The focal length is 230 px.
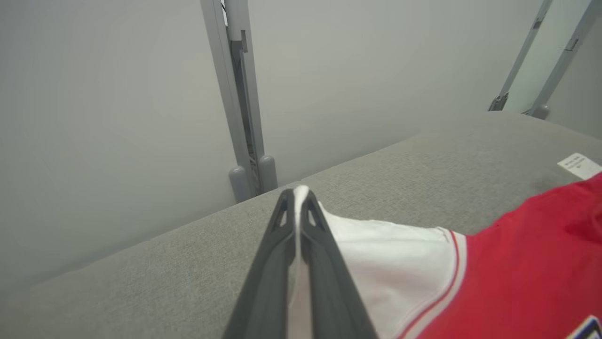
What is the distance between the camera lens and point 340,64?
53.2 cm

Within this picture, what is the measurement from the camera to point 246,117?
50.1 centimetres

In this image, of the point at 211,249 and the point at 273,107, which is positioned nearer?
the point at 211,249

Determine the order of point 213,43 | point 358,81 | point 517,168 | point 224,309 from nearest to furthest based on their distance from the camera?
point 224,309 → point 517,168 → point 213,43 → point 358,81

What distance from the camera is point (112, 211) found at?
0.459 metres

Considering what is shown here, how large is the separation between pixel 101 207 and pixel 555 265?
66.5 cm

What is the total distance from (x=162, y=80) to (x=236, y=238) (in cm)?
31.3

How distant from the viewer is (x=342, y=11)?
0.464m

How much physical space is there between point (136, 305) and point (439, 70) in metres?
0.852

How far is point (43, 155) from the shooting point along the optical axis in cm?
35.1

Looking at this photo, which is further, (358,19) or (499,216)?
(358,19)

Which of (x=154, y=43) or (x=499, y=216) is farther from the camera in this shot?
(x=154, y=43)

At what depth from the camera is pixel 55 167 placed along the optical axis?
369 mm

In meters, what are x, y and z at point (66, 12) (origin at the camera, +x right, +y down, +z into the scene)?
(-0.309, -0.222, 0.280)

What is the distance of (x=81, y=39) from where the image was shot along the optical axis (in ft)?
0.993

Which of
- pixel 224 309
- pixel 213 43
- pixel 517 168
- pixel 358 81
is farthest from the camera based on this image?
pixel 358 81

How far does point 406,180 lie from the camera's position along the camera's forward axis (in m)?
0.321

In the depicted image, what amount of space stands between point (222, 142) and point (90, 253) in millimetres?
377

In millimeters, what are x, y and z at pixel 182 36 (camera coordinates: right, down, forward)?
(-190, -229, 361)

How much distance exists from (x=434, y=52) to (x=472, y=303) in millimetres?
690

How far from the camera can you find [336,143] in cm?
67.0

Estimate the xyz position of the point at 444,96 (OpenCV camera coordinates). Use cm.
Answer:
(49.1, -28.6, 77.6)

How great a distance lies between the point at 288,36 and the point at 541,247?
0.487m
